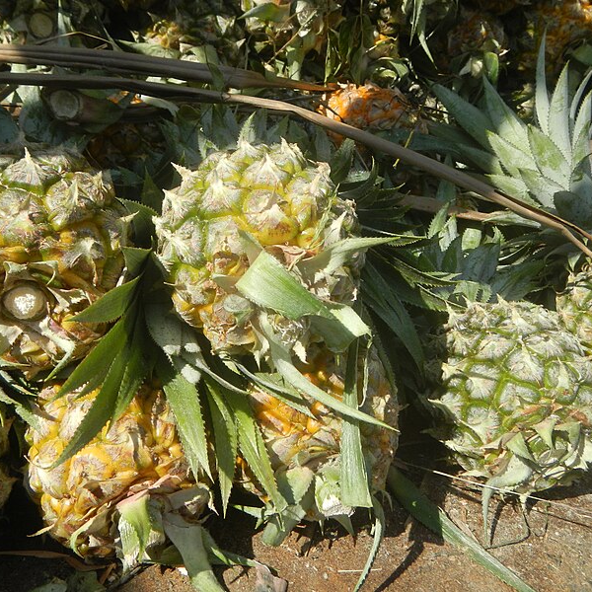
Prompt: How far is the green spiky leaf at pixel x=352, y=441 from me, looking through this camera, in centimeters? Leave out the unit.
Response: 41.3

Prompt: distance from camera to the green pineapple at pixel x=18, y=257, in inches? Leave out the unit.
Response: 15.3

